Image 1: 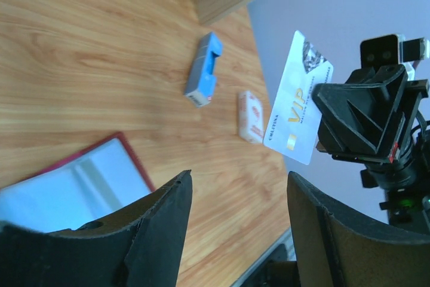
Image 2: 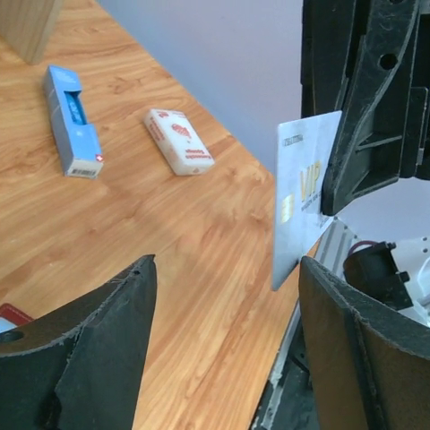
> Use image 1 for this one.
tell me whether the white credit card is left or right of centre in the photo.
right
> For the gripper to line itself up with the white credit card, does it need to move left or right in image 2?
right
